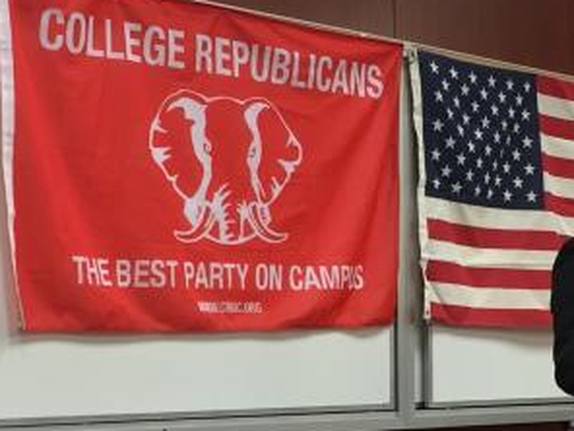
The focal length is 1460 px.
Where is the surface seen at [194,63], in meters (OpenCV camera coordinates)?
(-0.26, -0.43, 4.15)

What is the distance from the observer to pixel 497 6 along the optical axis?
5204 millimetres

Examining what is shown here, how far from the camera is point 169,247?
4.05m

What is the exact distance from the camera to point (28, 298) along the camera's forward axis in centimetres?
372

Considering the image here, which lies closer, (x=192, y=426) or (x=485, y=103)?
(x=192, y=426)

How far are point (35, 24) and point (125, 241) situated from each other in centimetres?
63

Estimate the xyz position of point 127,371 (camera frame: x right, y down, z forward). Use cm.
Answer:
(-44, 43, 397)

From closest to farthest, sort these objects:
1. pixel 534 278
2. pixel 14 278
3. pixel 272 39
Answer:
pixel 14 278
pixel 272 39
pixel 534 278

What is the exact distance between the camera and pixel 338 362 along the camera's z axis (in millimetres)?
4521

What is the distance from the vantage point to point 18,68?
3.74 metres

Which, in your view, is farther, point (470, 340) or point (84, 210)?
point (470, 340)

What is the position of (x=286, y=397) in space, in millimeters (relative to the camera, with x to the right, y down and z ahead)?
(-3, 545, 4364)

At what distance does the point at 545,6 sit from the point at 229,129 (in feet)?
5.59

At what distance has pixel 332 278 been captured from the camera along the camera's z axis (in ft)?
14.7

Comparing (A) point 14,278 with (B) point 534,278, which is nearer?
(A) point 14,278

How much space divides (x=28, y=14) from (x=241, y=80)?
750mm

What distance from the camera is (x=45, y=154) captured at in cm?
377

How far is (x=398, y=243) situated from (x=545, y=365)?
0.96 metres

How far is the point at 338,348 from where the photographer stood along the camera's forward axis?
453 centimetres

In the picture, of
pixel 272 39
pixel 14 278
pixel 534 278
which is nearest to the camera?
pixel 14 278

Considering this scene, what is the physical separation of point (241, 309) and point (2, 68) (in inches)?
39.9

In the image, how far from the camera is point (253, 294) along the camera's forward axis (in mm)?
4255

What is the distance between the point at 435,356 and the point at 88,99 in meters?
1.59
